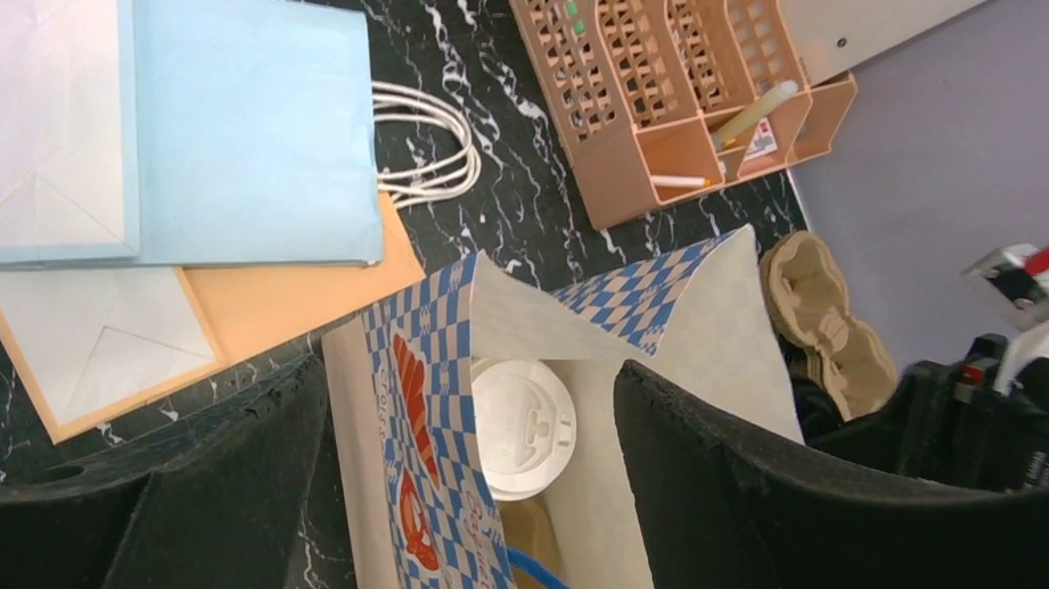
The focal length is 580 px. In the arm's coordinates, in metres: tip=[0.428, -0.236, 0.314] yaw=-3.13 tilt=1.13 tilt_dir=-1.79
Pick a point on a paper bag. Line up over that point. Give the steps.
Paper bag: at (668, 313)
Where the gripper would land: (296, 398)
Offset right in the image: about 0.091 m
Offset up in the image: about 0.025 m
Image right, in the arm's axes = (cos(yaw), sin(yaw)) = (cos(-3.13), sin(-3.13)) = (-1.000, -0.012)
Image up, in the arm's axes = (-sin(yaw), cos(yaw)) = (0.012, -1.000)
Move = offset right * image right + offset up * image up = 0.091 * (-1.000, -0.012) + 0.025 * (0.012, -1.000) = (-0.091, -0.026) m
Goal = tip + move = (0.428, -0.236) + (-0.091, -0.026) = (0.337, -0.262) m
Distance to move = sqrt((-0.091)^2 + (-0.026)^2) = 0.095 m
Lined up already (within 0.02 m)? 0.095 >= 0.02, so no
